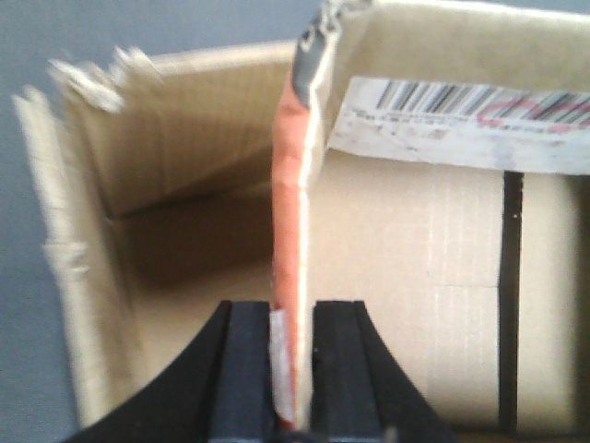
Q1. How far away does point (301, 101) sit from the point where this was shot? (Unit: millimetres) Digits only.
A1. 107

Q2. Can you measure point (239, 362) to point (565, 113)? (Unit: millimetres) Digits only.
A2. 136

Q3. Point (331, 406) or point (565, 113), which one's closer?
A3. point (331, 406)

